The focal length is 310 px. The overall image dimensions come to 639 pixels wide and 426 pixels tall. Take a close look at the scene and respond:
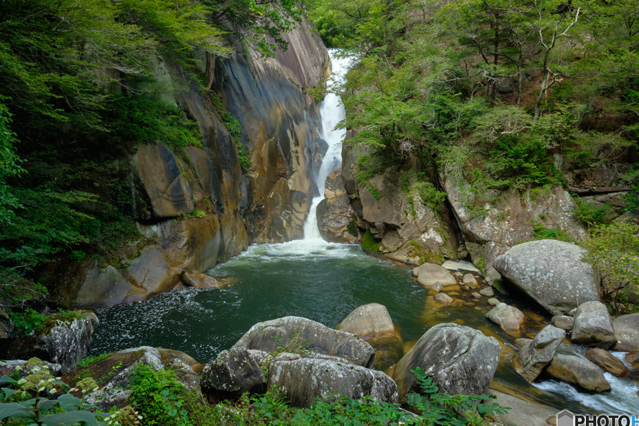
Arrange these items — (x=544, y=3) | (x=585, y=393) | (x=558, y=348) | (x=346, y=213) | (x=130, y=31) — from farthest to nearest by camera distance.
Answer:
(x=346, y=213)
(x=544, y=3)
(x=130, y=31)
(x=558, y=348)
(x=585, y=393)

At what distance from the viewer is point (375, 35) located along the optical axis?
62.4 feet

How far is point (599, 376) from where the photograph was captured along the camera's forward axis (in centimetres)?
527

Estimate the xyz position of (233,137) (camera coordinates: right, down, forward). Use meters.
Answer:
(-4.34, -3.83, 15.65)

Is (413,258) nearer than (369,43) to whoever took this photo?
Yes

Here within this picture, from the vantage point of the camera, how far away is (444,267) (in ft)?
38.5

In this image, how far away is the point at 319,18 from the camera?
28.0 m

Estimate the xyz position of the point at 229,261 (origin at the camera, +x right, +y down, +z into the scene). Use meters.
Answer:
(-3.81, 2.06, 13.34)

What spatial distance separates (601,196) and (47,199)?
16.6 metres

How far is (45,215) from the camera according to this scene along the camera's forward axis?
713 cm

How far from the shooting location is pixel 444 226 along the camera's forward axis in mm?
13362

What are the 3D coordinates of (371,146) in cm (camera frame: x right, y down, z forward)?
(267, -339, 1560)

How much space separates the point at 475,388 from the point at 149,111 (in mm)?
11521

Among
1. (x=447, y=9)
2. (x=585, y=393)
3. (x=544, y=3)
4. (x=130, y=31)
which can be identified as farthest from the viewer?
(x=447, y=9)

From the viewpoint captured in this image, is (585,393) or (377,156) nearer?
(585,393)

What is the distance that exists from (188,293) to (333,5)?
22519 mm

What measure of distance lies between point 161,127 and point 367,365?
9.76m

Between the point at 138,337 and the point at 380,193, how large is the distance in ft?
37.7

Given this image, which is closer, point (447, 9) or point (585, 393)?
point (585, 393)

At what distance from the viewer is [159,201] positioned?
10.2 m

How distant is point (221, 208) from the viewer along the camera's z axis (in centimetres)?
1337

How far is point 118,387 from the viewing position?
11.8 feet

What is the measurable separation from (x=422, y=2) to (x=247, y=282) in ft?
56.0
